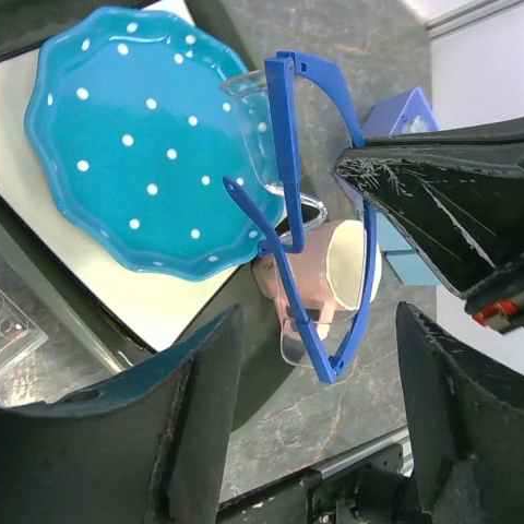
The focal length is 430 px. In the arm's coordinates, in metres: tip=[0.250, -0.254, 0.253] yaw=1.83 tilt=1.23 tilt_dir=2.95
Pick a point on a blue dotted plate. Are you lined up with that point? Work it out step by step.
Blue dotted plate: at (133, 130)
Spot straight below the gripper: (86, 319)
Offset right in the image: about 0.020 m
Offset up in the image: about 0.132 m
Image right, in the arm's axes = (cos(yaw), sin(yaw)) = (cos(1.83), sin(1.83)) = (-0.256, 0.967)
Image up, in the arm's axes = (-sin(yaw), cos(yaw)) = (-0.967, -0.256)
Move = offset right * image right + offset up * image up = 0.020 * (-0.256, 0.967) + 0.132 * (-0.967, -0.256) = (-0.133, -0.014) m
Target = tip + move = (0.250, -0.254) + (-0.133, -0.014) = (0.117, -0.268) m
Length of the move = sqrt((-0.133)^2 + (-0.014)^2) = 0.134 m
Lined up (within 0.02 m)? 0.134 >= 0.02, so no
